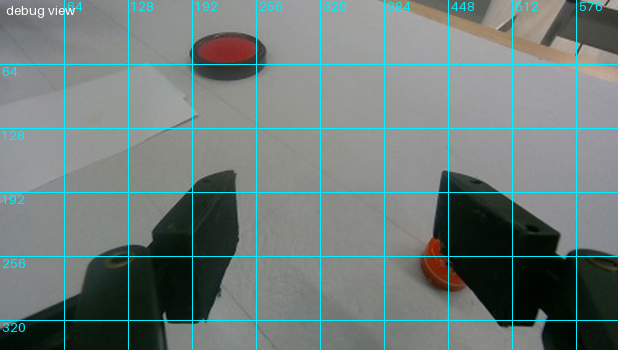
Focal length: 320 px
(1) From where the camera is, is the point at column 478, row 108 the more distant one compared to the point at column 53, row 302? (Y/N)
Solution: Y.
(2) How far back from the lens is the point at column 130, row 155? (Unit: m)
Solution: 0.21 metres.
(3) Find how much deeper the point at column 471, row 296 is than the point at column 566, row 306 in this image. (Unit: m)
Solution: 0.10 metres.
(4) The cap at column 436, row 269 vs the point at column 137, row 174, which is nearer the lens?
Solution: The cap at column 436, row 269.
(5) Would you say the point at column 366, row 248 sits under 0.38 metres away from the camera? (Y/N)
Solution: Y.
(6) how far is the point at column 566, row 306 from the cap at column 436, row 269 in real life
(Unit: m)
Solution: 0.10 metres.
